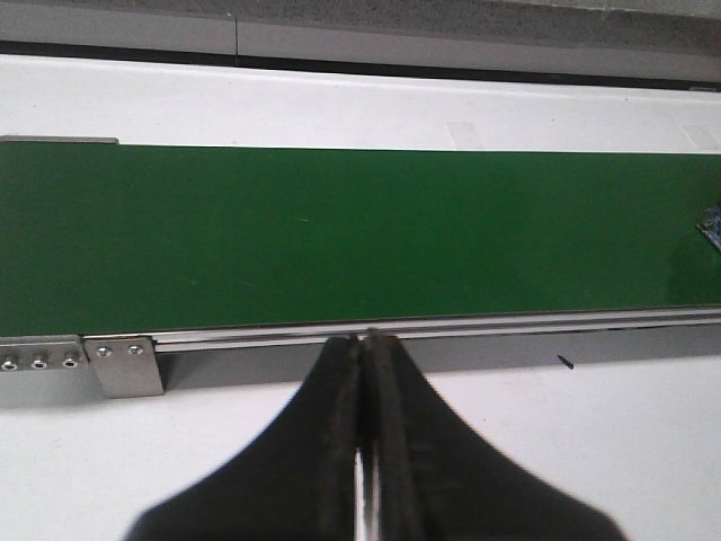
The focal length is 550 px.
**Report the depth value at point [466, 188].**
Approx. 40.7 centimeters

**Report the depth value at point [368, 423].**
Approx. 10.2 centimeters

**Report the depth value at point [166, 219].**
Approx. 34.9 centimeters

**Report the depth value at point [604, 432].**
Approx. 37.4 centimeters

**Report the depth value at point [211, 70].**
Approx. 56.6 centimeters

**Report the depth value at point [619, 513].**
Approx. 34.0 centimeters

